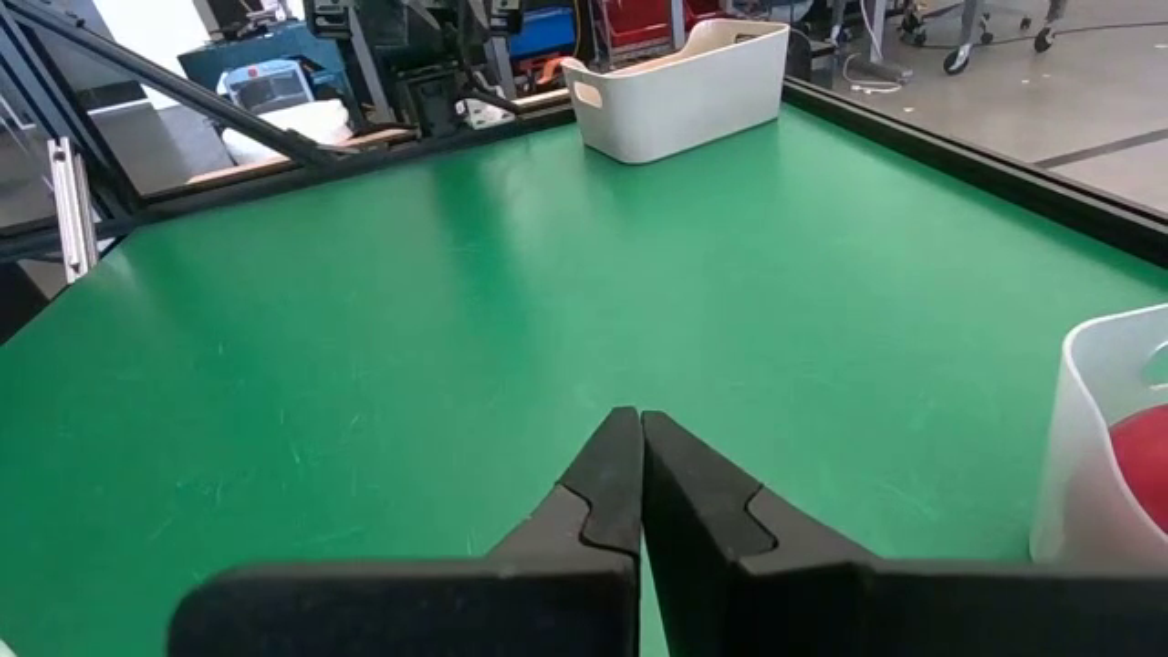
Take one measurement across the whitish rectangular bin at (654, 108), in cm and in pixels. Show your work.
Physical size ≈ 20.0 cm
Edge pixels: (576, 119), (784, 61)
Size in the image = √((784 − 576)² + (119 − 61)²) = 216 px
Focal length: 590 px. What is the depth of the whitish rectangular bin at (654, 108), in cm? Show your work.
Distance = focal length × physical size ÷ size in the image = 590 × 20.0 ÷ 216 = 54.6 cm
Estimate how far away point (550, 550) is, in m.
0.059
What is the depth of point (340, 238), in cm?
52.1
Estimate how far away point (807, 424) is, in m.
0.257
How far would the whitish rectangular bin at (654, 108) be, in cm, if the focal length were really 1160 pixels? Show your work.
Distance = focal length × physical size ÷ size in the image = 1160 × 20.0 ÷ 216 = 107.4 cm
